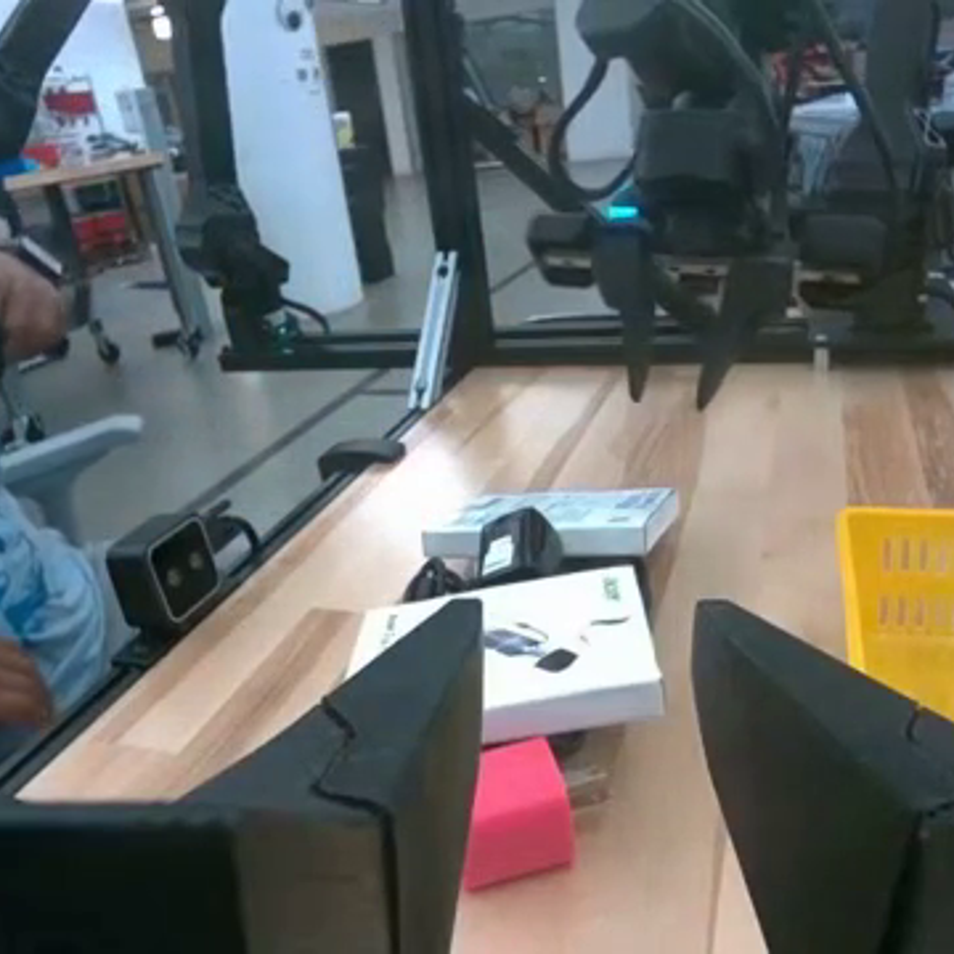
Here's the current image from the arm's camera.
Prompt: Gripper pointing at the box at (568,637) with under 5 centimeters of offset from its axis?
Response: no

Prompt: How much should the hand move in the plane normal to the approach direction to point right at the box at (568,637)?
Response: 11 millimeters right, 112 millimeters down

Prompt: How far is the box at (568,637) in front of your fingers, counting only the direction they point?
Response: approx. 189 millimeters

